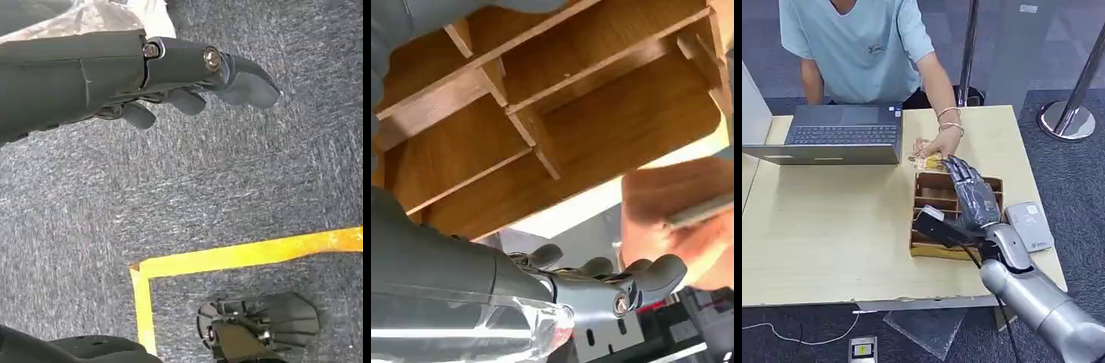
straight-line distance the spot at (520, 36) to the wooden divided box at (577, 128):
71 mm
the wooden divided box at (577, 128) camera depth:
200 mm
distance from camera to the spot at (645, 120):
181 mm
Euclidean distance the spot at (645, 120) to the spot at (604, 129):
24 mm
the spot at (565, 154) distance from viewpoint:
197 mm
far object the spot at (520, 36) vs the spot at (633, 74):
The spot at (633, 74)
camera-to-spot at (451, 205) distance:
219 mm
